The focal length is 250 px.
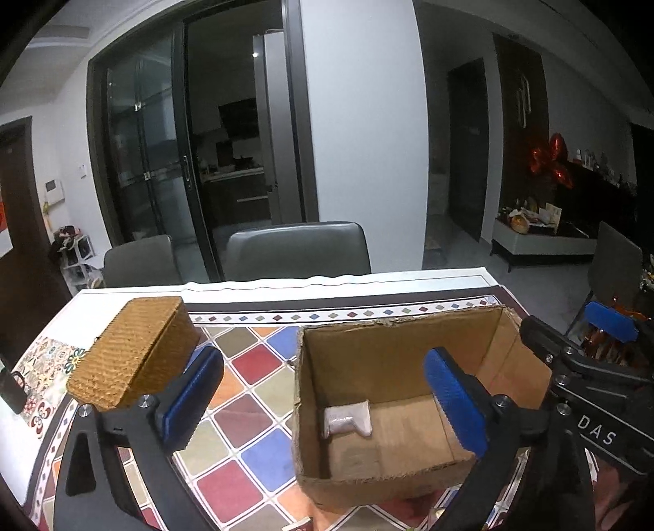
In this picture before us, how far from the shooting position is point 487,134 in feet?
6.114

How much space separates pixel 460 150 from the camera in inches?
100.39

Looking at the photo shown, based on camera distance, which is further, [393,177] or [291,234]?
[393,177]

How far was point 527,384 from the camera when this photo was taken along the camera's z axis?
180 mm

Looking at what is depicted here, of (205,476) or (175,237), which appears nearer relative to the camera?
(205,476)

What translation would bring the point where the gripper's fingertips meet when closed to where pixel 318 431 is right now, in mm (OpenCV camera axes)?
(-6, 139, 115)

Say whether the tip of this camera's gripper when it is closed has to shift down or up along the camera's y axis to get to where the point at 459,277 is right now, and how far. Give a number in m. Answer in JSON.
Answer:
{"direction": "up", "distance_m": 0.036}

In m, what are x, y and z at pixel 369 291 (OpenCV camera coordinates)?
(0.099, 0.030, 0.538)

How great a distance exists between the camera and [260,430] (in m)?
0.279

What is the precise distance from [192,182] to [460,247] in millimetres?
2452

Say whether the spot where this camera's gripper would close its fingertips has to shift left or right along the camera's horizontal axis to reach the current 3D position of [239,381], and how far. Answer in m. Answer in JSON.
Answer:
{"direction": "left", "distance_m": 0.131}

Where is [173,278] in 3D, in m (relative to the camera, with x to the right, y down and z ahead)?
(-0.490, 0.001, 0.719)

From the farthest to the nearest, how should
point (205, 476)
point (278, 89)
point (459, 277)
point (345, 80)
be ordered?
point (278, 89), point (345, 80), point (459, 277), point (205, 476)

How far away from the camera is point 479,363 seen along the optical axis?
0.271 m

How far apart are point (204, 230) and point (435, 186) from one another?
2937 mm

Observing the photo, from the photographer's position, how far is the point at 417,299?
0.498m

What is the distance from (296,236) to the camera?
630 mm

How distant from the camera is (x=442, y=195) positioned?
3.086 meters

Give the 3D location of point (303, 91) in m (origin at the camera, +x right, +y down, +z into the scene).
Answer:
(-0.096, -0.893, 0.962)

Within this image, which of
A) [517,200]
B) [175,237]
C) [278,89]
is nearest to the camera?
[278,89]

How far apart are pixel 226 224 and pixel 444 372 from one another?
11.770 feet

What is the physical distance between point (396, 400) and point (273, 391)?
175mm

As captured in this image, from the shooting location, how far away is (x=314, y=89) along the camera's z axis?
954 millimetres

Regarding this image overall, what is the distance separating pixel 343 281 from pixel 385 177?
0.833 metres

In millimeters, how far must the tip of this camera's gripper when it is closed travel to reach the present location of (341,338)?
108

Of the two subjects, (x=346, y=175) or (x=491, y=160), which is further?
(x=491, y=160)

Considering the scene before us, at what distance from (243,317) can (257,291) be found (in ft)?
0.321
